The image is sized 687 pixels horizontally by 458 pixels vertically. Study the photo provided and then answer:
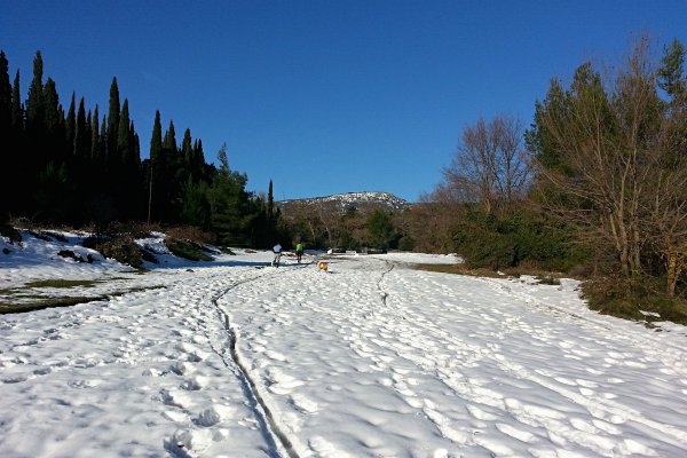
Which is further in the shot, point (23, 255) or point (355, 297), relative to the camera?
point (23, 255)

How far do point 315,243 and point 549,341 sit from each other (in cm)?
6430

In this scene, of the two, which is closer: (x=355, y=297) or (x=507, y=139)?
(x=355, y=297)

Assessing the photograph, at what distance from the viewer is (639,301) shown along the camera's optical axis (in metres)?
11.3

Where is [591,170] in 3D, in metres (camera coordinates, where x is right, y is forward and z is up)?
(7.29, 13.20, 1.73)

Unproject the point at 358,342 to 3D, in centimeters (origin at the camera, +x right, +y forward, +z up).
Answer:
(25, 716, -182)

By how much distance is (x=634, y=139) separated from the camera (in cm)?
1231

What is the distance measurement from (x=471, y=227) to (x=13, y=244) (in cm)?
2214

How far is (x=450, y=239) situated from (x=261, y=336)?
23.3m

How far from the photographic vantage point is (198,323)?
7.94 m

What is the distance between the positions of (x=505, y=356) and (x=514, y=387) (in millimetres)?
1488

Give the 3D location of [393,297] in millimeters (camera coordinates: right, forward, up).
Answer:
(1451, 13070, -1985)

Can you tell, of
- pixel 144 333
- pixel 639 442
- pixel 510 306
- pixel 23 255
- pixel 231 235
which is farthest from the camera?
pixel 231 235

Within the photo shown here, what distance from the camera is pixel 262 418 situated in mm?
4027

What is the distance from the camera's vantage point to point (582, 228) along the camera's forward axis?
1445 cm

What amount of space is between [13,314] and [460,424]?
768 centimetres

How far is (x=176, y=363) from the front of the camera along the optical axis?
5.44m

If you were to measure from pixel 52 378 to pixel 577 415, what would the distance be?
5406mm

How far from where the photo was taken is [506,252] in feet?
80.9

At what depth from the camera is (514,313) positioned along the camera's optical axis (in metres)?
11.0

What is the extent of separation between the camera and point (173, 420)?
152 inches

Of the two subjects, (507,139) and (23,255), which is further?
(507,139)

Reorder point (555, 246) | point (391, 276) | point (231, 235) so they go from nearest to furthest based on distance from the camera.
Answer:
point (391, 276) < point (555, 246) < point (231, 235)
